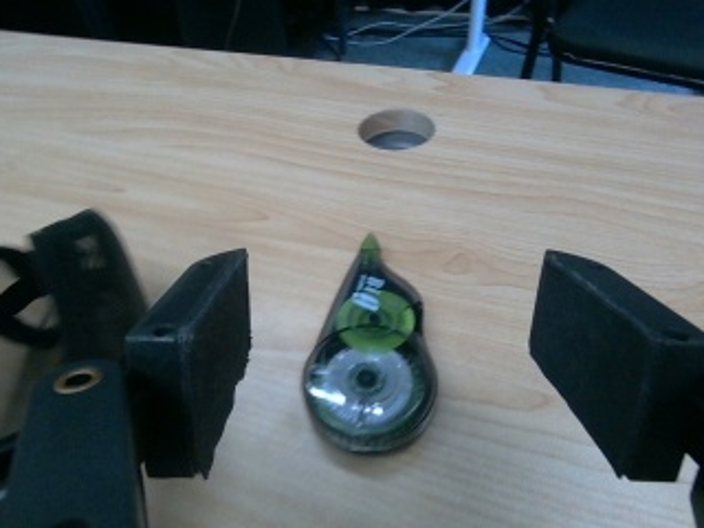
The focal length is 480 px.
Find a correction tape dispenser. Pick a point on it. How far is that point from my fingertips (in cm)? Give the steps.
Where the fingertips would meet: at (382, 291), depth ≈ 11.2 cm
Correction tape dispenser: at (370, 370), depth ≈ 17.5 cm
Ahead = object depth − fingertip depth = 17.5 − 11.2 = 6.3 cm
Right of the fingertips ≈ 0.1 cm
Down from the fingertips ≈ 3.3 cm
Total distance = √(ahead² + right² + down²) = √(6.3² + 0.1² + 3.3²) = 7.1 cm
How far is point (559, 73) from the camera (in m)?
0.897
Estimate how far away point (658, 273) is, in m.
0.212
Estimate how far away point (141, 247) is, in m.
0.253
